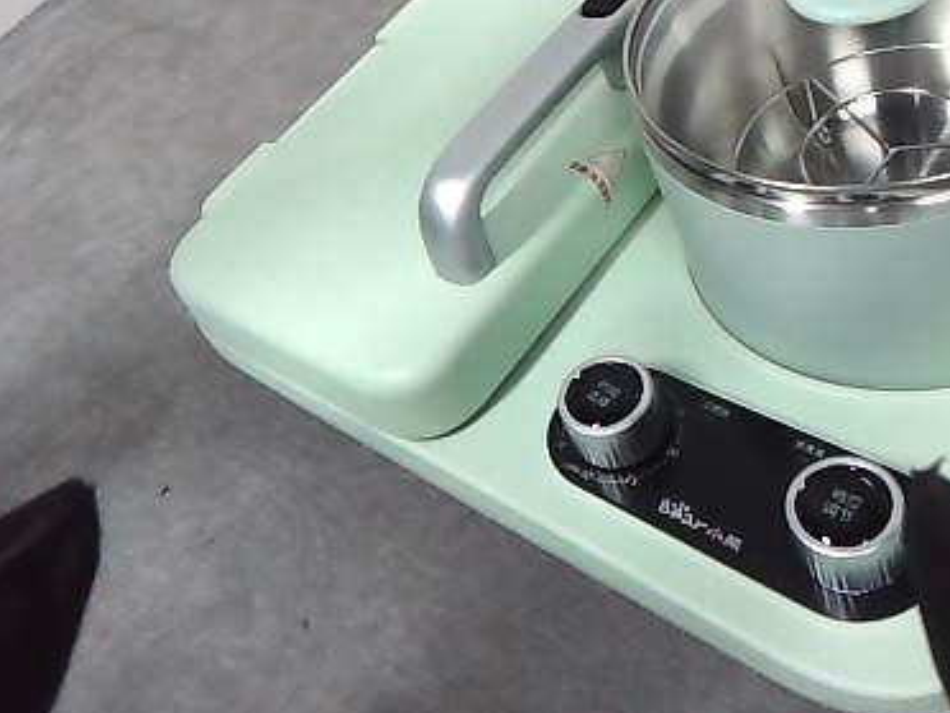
[INFO] the small mint-green cylindrical steamer pot at (897, 75) along-axis offset from the jaw tips: 10.9 inches.
[INFO] the small mint-green cylindrical steamer pot at (897, 75) lateral displacement relative to the gripper: 5.2 inches right.
